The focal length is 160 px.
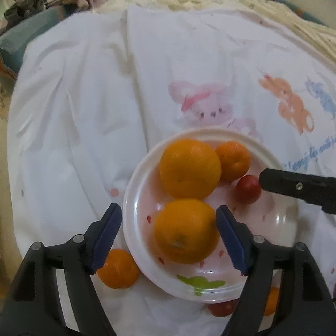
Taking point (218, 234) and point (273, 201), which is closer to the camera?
point (218, 234)

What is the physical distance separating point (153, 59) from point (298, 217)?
339 mm

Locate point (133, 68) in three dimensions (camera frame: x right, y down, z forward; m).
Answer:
(-0.055, -0.158, 0.215)

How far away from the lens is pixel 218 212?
0.112 metres

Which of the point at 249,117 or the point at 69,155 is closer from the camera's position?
the point at 69,155

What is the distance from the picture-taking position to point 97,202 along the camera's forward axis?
0.539 ft

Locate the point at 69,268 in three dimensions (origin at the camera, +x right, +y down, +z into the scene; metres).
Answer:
(-0.045, 0.046, 0.051)

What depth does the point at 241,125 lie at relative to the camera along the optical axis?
200 mm

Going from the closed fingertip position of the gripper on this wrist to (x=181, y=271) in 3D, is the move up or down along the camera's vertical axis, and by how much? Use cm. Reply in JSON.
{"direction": "down", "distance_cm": 7.5}

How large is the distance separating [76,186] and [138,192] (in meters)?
0.079

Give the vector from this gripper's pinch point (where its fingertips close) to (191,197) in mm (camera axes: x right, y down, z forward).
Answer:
(22, -5, 17)

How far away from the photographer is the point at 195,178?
0.142 meters

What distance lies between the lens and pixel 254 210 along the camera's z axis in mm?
169

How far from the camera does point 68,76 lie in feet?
0.761

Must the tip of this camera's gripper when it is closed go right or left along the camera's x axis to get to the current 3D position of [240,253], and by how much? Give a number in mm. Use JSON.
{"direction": "right", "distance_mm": 38}

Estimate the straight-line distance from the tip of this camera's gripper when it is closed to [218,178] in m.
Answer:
0.058

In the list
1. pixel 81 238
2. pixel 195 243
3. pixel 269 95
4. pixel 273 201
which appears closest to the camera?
pixel 81 238

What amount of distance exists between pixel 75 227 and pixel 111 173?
7.8cm

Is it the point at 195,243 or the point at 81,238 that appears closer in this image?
the point at 81,238

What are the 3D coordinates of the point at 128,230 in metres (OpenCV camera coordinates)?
(-0.039, 0.062, 0.145)

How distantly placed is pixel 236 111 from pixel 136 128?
5.69 inches

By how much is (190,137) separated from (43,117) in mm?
231

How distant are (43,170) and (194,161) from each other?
0.188m

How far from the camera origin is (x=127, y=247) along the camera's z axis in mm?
149

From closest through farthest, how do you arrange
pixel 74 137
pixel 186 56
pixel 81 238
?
pixel 81 238
pixel 74 137
pixel 186 56

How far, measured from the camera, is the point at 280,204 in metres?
0.156

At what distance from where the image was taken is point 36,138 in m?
0.173
